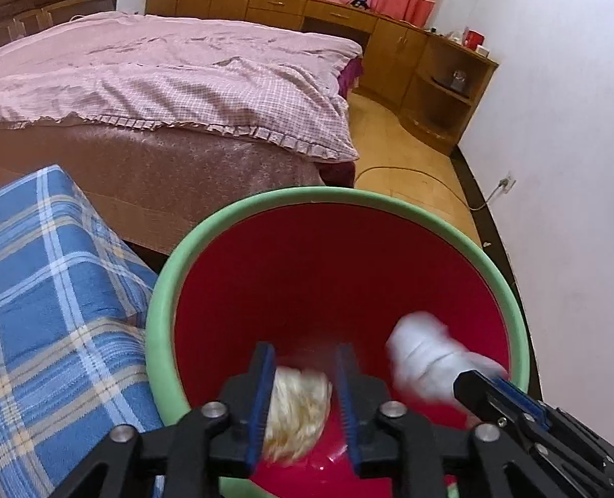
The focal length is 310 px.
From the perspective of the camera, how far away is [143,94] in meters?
0.54

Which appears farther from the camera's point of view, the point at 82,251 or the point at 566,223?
the point at 566,223

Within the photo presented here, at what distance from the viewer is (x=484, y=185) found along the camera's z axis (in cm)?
147.8

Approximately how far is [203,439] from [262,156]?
524 millimetres

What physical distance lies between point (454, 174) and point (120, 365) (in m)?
2.07

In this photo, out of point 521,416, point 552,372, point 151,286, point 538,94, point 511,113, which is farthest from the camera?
point 511,113

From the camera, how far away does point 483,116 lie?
1.61 meters

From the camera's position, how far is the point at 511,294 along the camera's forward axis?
0.20 m

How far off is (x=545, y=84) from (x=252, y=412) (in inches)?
66.54

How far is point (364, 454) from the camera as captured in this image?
0.207 ft

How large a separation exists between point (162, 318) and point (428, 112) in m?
2.44

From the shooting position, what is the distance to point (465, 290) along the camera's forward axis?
0.23 metres

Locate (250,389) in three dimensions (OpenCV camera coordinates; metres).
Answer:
(-0.017, 0.042, 0.086)

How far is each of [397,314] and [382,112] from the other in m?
2.42

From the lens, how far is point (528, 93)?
1135 mm

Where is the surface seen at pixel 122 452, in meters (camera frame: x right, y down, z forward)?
(-0.045, 0.048, 0.053)

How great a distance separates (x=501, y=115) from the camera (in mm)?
1395

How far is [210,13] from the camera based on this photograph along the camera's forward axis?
7.186ft

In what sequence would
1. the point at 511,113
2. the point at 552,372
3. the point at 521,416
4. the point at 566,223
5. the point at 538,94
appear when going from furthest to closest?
the point at 511,113, the point at 538,94, the point at 566,223, the point at 552,372, the point at 521,416

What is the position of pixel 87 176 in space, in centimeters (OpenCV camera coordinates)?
(-50.6, -17.8, 57.4)

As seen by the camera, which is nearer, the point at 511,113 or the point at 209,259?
the point at 209,259

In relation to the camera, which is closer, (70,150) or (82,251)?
(82,251)
